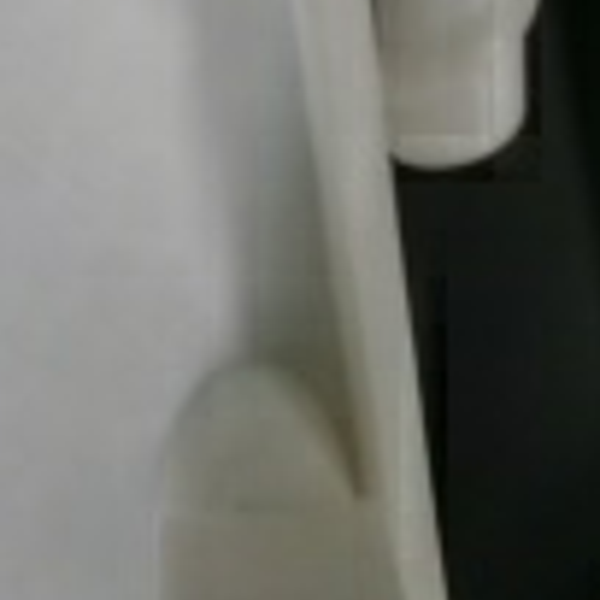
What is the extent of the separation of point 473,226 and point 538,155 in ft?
0.040

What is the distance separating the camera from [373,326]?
0.410ft

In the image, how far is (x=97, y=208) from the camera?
0.142 metres

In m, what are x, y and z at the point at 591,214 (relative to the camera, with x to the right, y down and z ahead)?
(0.049, -0.008, 0.160)

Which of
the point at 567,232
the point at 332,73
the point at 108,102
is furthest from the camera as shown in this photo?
the point at 567,232

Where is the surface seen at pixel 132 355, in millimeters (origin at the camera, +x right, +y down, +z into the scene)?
(-27, 5, 149)

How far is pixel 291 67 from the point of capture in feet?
0.471

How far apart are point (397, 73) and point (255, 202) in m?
0.030

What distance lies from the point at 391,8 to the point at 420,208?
31 mm

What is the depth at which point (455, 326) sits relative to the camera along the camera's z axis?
0.160 m

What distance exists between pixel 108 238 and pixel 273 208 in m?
0.026

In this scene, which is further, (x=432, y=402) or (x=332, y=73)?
(x=432, y=402)

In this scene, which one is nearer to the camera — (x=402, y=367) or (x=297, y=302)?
(x=402, y=367)

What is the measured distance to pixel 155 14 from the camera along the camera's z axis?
0.450 feet

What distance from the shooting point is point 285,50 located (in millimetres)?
143

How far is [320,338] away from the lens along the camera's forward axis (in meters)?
0.155

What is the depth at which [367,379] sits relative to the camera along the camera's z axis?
0.128 metres

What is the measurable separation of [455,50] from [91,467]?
0.070 m

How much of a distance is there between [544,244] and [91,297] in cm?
7.6

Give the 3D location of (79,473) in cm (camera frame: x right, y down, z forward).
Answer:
(-3.6, 1.6, 15.1)

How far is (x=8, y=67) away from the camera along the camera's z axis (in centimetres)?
13.5

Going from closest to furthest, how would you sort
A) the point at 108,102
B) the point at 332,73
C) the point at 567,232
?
1. the point at 332,73
2. the point at 108,102
3. the point at 567,232

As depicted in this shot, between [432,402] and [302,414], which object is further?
[432,402]
